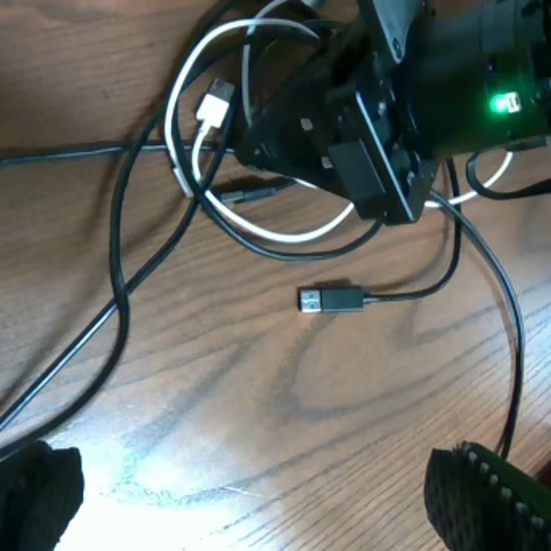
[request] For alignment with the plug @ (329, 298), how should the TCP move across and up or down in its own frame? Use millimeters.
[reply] right by 42mm, down by 67mm
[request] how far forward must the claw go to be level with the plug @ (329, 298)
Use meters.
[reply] 0.201m
